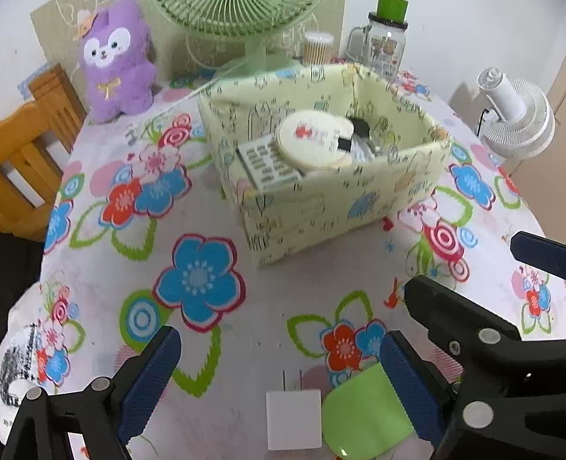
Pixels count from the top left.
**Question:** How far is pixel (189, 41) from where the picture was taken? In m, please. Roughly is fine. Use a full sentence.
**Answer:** The z-distance from the camera to pixel (189, 41) is 0.39 m.

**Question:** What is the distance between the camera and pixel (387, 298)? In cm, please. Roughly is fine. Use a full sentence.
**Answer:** The estimated depth of pixel (387, 298) from the camera is 22 cm.

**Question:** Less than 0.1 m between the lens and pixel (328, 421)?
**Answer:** nope

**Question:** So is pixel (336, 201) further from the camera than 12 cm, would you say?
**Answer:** yep

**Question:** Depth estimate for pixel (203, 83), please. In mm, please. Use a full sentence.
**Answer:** The distance between the lens and pixel (203, 83) is 426 mm.

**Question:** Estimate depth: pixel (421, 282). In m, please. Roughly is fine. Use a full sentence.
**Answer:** Seen from the camera, pixel (421, 282) lies at a depth of 0.09 m.

